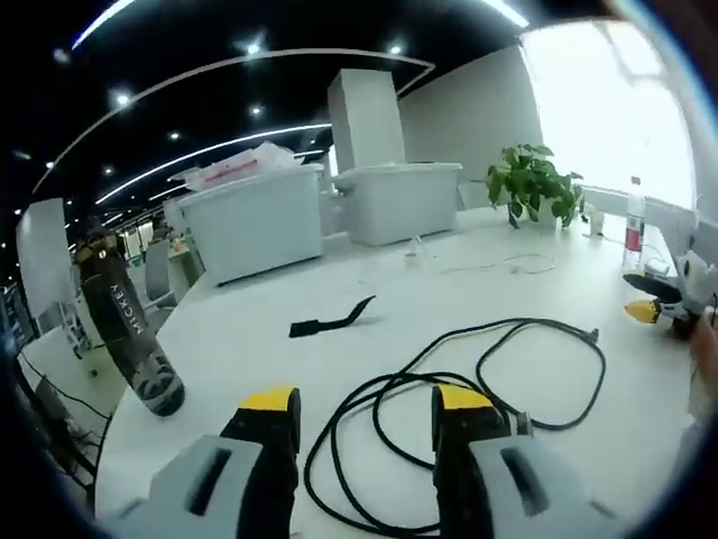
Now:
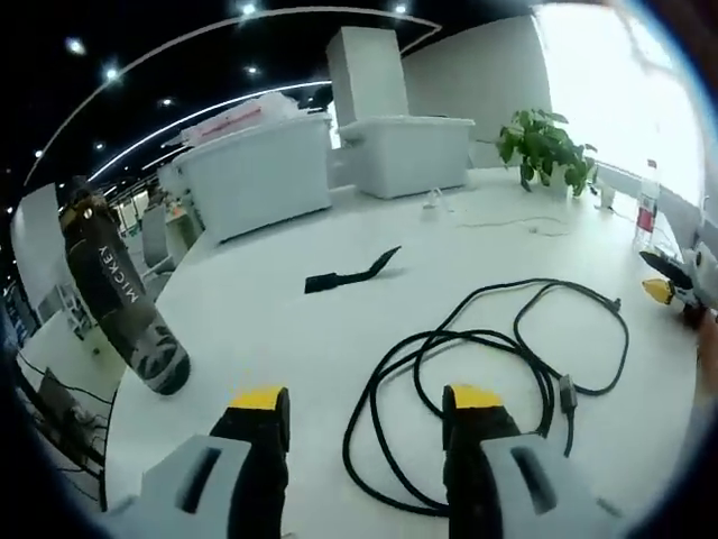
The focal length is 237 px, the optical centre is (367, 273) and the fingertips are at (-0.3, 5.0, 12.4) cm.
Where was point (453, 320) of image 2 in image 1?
[417, 363]
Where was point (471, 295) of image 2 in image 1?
[439, 339]
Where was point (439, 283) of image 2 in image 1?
[410, 329]
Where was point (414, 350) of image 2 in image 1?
[375, 390]
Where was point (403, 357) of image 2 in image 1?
[364, 396]
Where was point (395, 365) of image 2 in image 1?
[356, 403]
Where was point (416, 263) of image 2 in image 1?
[393, 310]
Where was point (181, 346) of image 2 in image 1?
[177, 376]
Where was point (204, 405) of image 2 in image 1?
[195, 429]
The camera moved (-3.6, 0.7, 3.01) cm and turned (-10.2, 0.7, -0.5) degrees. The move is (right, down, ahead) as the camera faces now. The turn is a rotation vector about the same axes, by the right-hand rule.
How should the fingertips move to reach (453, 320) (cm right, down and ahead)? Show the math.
In image 1: (417, 363)
Lens distortion: small
With the camera's turn undone = (417, 363) rotated by (10.2, -0.7, 0.5) degrees = (411, 318)
Parallax in x = 411 - 453 = -42 px
Pixels from centre = 411 - 367 = 44 px
Depth = (focal length * move right - pixels from centre * move ahead) / parallax = (237 * (-3.6) - 44 * 3.01) / (-42) = (-853.2 - 132.44) / (-42) = -985.64 / (-42) = 23.5 cm
Right of the camera ~ 9.1 cm
Down from the camera ~ 4.9 cm
From the fingertips = (right, down, depth) - fingertips = (9.1, 4.9, 23.5) - (-0.3, 5.0, 12.4) = (9.4, -0.1, 11.1) cm
Between the fingers? no
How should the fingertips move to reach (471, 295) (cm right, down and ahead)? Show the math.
In image 1: (439, 339)
Lens distortion: too large to triangulate
Depth ~ 24.9 cm
Right of the camera ~ 11.8 cm
Down from the camera ~ 2.5 cm
From the fingertips = (right, down, depth) - fingertips = (11.8, 2.5, 24.9) - (-0.3, 5.0, 12.4) = (12.1, -2.5, 12.5) cm
Between the fingers? no
